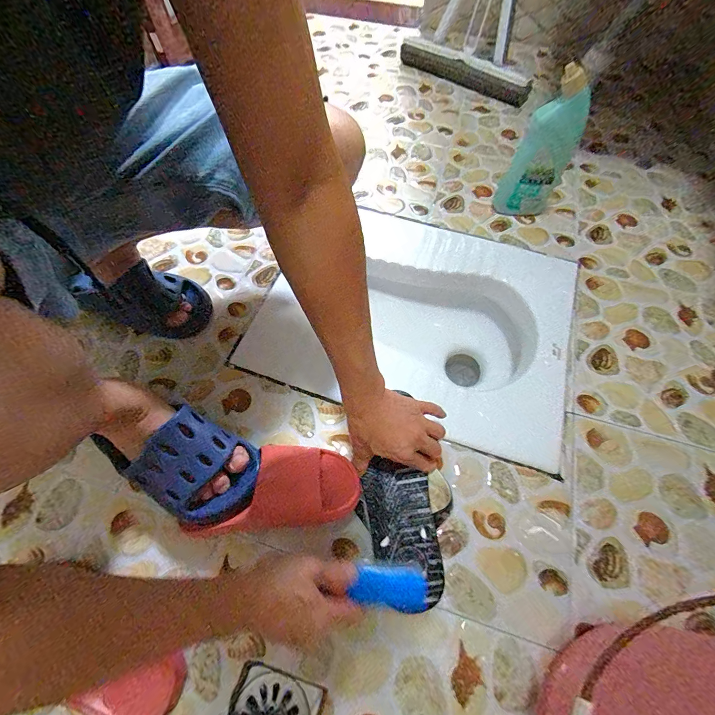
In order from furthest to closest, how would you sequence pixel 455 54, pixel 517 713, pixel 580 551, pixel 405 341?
pixel 455 54 > pixel 405 341 > pixel 580 551 > pixel 517 713

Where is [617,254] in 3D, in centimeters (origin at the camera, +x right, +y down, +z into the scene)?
(51.0, -20.2, 66.0)

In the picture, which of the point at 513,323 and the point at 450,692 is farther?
the point at 513,323

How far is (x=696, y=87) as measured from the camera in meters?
0.819

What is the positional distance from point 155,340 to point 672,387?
838 mm

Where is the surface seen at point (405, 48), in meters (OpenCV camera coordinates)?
(0.140, -0.908, 0.991)

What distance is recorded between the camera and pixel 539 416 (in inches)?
20.57

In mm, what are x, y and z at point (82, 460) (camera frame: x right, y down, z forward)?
(-384, 144, 470)

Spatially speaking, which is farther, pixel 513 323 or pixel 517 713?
pixel 513 323

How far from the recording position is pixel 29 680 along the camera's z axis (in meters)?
0.208

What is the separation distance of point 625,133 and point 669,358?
79.5cm

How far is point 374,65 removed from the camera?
101.4cm

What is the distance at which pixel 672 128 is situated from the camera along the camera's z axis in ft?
2.826

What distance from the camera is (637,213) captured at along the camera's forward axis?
72.1cm

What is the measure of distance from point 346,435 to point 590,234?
0.651 m

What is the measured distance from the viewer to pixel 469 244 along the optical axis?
26.16 inches

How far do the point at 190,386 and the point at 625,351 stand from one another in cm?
71.4

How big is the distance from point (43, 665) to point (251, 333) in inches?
17.32

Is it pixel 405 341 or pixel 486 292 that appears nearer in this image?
pixel 486 292

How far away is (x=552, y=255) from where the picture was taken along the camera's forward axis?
2.187ft

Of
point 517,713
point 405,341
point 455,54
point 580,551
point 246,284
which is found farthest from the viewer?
point 455,54

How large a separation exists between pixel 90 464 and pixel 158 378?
0.144 meters

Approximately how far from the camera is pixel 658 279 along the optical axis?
0.637 m
